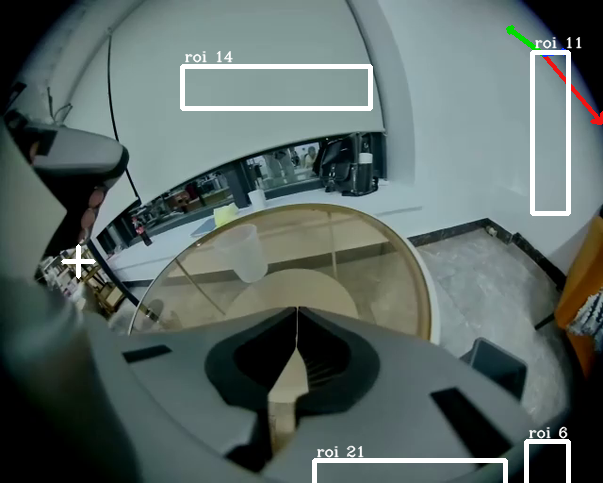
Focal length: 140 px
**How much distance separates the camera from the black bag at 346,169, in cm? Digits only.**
57

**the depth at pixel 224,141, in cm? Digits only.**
60

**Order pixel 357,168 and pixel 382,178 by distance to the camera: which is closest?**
pixel 357,168

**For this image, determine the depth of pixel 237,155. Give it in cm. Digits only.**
65

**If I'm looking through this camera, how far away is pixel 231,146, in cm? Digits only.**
62

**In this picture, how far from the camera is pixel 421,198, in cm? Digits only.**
59

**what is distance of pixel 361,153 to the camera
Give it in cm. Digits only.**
54

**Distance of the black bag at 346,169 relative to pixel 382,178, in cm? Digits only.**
35

